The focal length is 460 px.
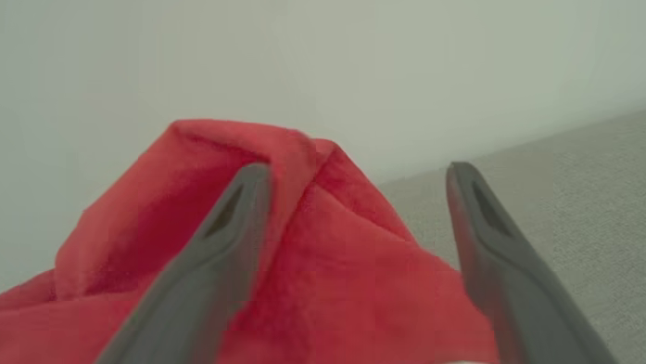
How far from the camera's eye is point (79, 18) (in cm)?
34.2

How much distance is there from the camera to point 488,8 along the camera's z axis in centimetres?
41.6

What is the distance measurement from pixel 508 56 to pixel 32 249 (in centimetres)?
49.5

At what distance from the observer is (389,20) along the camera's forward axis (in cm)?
39.8

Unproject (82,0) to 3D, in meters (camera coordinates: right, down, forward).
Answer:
(-0.171, -0.130, 0.336)

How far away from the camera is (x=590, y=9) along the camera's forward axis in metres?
0.44

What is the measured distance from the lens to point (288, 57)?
0.40m

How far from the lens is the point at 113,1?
13.41 inches

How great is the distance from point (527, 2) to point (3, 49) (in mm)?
446

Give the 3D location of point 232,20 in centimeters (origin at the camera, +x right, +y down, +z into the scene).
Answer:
(-7.2, -13.0, 36.8)

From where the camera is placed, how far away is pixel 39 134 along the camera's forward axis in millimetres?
382

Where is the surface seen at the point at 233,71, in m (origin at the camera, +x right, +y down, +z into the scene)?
(-0.075, -0.094, 0.391)

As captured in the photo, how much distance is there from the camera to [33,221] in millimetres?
424

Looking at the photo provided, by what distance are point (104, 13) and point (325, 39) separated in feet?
0.56

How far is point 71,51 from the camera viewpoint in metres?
0.35
